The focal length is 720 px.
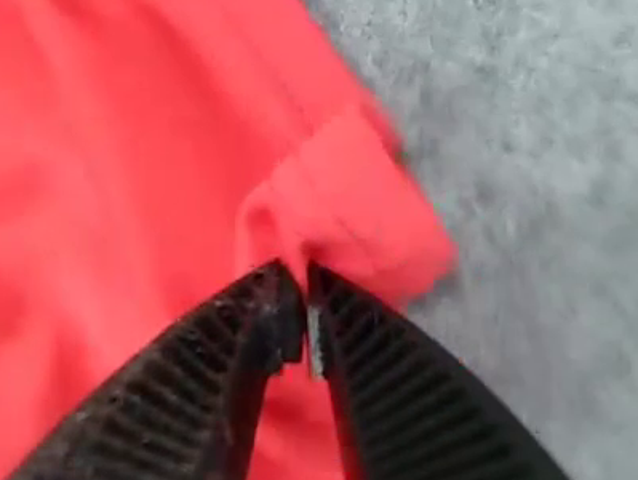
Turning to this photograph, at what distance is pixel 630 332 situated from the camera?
0.502 feet

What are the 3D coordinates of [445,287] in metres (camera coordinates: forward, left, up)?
(0.148, -0.026, -0.010)

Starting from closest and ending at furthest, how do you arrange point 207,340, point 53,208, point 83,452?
1. point 83,452
2. point 207,340
3. point 53,208

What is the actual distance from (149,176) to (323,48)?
0.039 meters

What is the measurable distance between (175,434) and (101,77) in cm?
6.5

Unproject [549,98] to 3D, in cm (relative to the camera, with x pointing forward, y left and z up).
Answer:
(13.7, -4.4, 2.7)

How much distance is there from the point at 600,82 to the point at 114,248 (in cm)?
9.6

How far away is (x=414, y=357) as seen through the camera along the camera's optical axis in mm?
107

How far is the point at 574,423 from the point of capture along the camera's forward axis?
159 millimetres

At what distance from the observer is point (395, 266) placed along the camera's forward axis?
136mm

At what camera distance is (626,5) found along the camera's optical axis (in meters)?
0.132

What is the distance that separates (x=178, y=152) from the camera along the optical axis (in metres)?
0.131

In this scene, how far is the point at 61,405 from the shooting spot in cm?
14.1

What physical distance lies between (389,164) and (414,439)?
0.178 feet

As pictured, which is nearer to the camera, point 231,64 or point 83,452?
point 83,452

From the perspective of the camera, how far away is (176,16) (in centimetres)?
12.6

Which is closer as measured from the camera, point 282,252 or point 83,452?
point 83,452

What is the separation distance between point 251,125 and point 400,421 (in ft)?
0.203

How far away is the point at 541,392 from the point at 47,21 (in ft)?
0.398

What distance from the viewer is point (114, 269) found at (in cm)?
13.5

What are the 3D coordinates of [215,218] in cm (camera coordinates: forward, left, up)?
(13.5, 1.9, 0.4)

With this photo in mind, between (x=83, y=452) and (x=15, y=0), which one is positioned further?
(x=15, y=0)

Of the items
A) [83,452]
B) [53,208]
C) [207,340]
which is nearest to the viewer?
[83,452]
